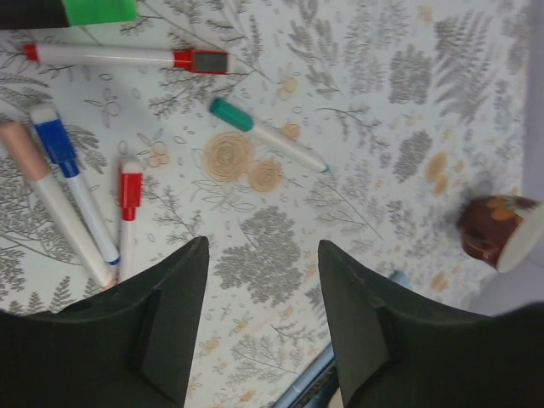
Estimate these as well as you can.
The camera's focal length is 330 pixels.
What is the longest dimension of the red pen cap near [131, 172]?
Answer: 4.1 centimetres
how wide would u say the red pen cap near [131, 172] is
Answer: 1.3 centimetres
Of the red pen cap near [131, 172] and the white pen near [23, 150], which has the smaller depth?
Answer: the white pen
